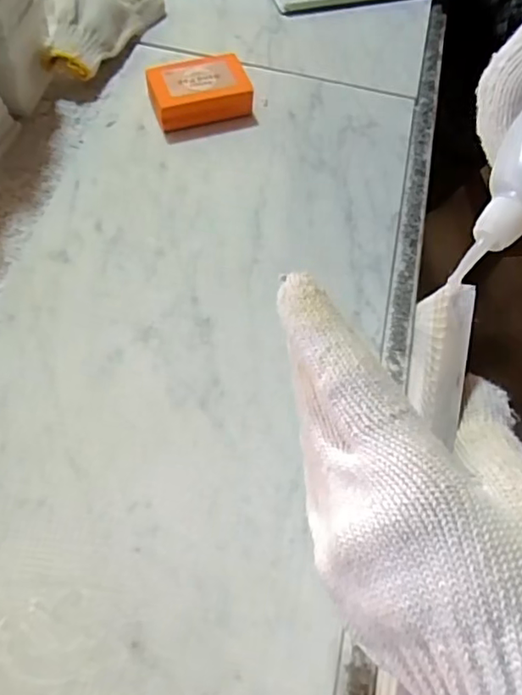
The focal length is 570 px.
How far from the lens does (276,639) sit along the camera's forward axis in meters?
0.349

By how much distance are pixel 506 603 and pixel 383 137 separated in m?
0.490

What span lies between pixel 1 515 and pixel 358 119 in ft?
1.550

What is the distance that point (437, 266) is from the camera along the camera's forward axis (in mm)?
1367

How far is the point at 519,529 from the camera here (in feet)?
0.549

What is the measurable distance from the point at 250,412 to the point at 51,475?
0.142 metres

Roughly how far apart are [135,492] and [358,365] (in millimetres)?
249

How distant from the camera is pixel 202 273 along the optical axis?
1.535ft

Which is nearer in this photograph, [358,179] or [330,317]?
[330,317]

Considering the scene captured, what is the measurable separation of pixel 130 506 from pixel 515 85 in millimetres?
322

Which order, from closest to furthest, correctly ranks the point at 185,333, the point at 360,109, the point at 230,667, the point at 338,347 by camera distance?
the point at 338,347
the point at 230,667
the point at 185,333
the point at 360,109

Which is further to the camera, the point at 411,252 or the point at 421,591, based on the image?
the point at 411,252

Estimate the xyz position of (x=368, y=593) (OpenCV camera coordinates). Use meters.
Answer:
(0.033, 0.075, 0.176)

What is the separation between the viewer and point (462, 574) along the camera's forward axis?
15.9 cm

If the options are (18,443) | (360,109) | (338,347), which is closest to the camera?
(338,347)

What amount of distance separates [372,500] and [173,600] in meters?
0.231

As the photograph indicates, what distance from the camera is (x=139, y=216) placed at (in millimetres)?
495

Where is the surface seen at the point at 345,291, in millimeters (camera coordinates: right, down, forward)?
(70, -47, 469)

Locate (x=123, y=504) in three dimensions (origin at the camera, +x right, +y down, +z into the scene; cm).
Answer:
(-9.2, 10.3, 38.1)

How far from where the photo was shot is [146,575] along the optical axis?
0.363 m

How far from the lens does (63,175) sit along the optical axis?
519mm

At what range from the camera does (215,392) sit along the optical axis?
0.422 m
